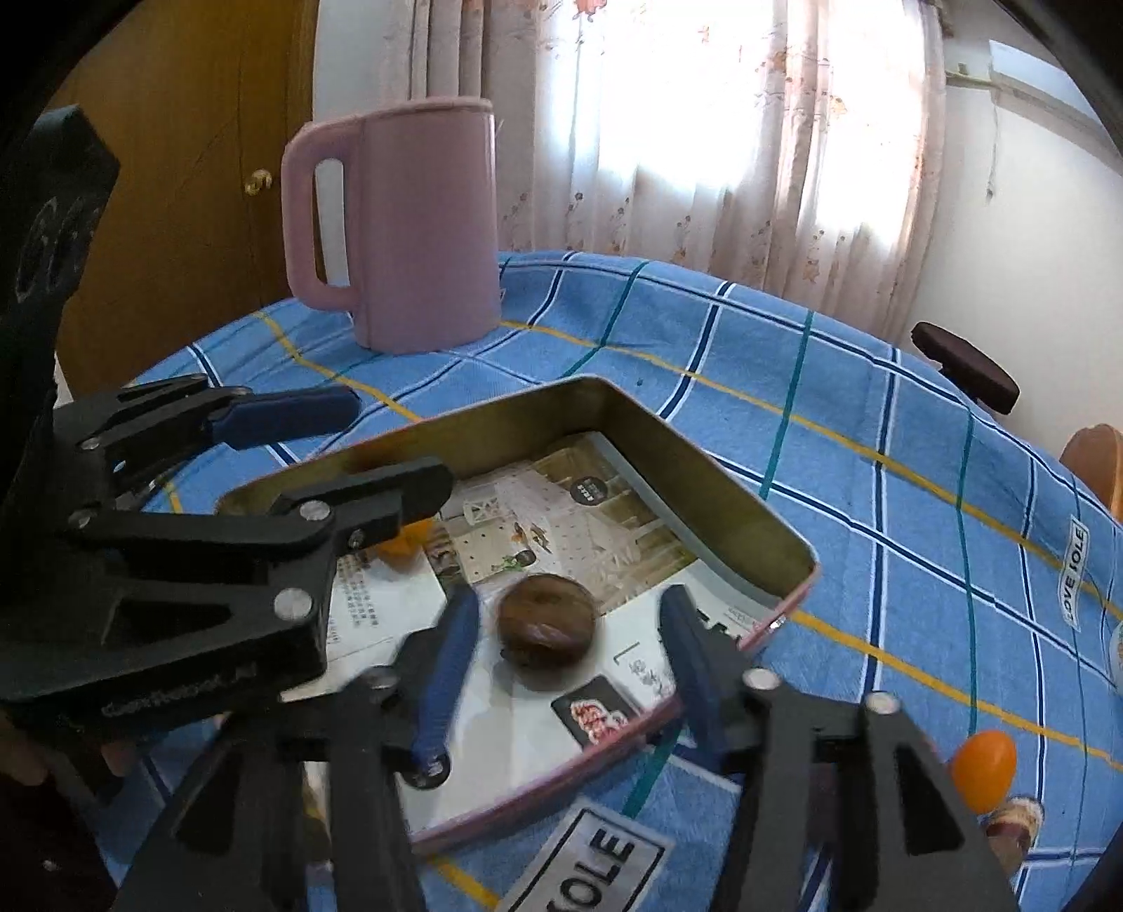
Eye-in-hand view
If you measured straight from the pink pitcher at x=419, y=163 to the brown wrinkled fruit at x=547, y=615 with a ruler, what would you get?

12.2 inches

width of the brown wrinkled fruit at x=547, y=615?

1.3 inches

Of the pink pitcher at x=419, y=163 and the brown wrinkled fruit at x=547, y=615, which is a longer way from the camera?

the pink pitcher

